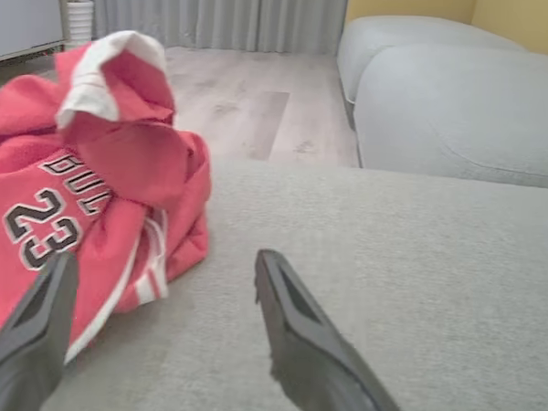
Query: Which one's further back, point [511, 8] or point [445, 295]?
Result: Point [511, 8].
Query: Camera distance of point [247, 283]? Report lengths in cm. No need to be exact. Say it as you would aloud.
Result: Twenty-seven centimetres.
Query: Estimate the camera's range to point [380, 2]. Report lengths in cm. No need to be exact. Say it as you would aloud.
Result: Two hundred seventy-three centimetres.
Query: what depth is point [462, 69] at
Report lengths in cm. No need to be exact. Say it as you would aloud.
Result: One hundred twelve centimetres.
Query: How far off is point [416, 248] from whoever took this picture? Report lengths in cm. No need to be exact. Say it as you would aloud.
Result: Thirty-three centimetres.
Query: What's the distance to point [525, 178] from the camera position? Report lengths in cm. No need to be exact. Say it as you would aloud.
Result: Sixty-four centimetres.
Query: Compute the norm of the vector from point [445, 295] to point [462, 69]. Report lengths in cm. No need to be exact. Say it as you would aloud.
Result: Ninety-five centimetres.
